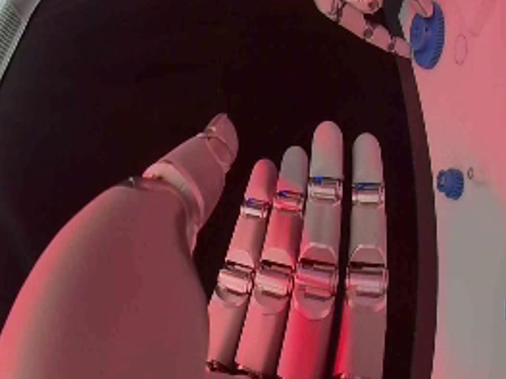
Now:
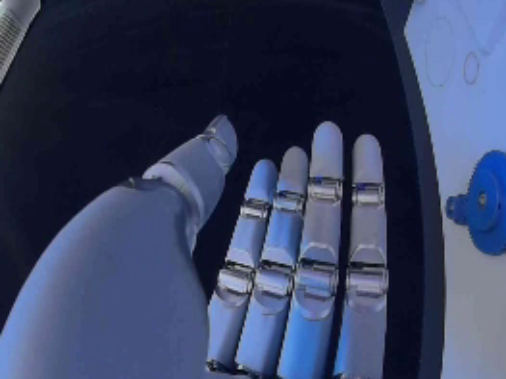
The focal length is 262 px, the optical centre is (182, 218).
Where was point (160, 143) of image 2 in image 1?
[162, 134]
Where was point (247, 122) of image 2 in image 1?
[247, 112]
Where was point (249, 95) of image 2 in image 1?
[249, 82]
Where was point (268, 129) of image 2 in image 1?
[268, 122]
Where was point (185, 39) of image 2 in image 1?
[186, 28]
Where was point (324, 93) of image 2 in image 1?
[323, 80]
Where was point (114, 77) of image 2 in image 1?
[115, 67]
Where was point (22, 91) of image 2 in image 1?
[23, 82]
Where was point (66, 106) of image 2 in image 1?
[68, 96]
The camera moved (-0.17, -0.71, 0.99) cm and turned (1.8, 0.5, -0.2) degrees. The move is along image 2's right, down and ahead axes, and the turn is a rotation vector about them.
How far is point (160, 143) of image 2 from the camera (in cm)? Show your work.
In image 1: (162, 134)
Lens distortion: too large to triangulate
Depth ≈ 62.9 cm
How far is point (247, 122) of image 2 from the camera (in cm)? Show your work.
In image 1: (247, 112)
Lens distortion: too large to triangulate
Depth ≈ 55.5 cm
